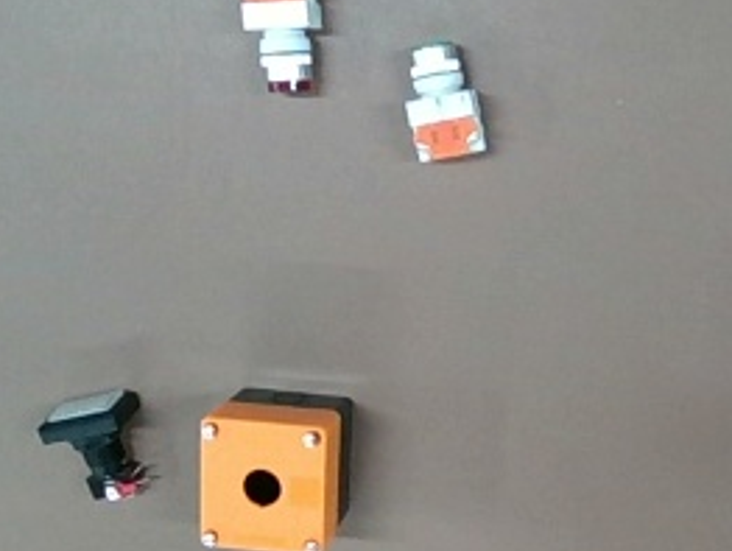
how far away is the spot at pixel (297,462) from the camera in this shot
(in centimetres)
61.7

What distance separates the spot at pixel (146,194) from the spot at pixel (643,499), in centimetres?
34.9

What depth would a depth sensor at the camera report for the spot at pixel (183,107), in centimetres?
66.2

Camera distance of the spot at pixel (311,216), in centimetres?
65.6

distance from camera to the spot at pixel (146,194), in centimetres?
67.6

